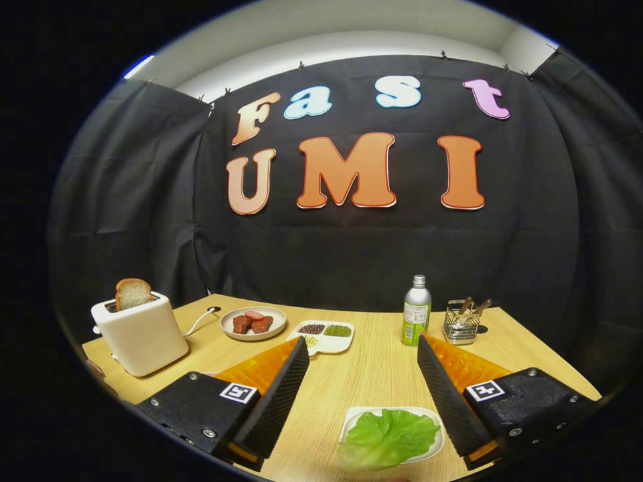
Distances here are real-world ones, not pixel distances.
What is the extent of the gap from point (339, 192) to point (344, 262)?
0.289m

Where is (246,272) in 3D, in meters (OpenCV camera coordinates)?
(-0.372, 0.167, 1.019)

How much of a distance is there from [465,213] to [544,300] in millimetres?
519

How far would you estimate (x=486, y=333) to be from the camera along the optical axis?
1.241 feet

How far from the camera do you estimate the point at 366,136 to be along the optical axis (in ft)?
2.303

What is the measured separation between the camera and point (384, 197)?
697mm

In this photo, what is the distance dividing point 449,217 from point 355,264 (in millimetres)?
377

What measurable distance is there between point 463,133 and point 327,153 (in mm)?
505

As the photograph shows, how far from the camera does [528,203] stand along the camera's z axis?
0.481m

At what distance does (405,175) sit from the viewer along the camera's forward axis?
0.664m

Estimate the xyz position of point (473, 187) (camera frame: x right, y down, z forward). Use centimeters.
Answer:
(48.4, -21.0, 57.0)

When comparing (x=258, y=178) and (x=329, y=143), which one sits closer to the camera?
(x=329, y=143)

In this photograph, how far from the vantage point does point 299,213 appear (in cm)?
84.3

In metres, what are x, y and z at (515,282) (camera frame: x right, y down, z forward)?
(0.659, 0.164, 0.525)

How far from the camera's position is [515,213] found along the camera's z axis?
51.2cm

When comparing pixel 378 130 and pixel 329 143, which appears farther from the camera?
pixel 329 143

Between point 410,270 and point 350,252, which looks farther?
point 350,252

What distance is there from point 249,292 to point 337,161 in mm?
798

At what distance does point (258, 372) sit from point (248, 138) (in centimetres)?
113.1

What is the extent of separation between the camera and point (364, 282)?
0.759 m

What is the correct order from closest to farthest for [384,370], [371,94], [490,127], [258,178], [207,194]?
[384,370]
[490,127]
[371,94]
[258,178]
[207,194]

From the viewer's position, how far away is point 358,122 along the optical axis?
28.11 inches

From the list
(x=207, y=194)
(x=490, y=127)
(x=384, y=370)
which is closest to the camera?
(x=384, y=370)
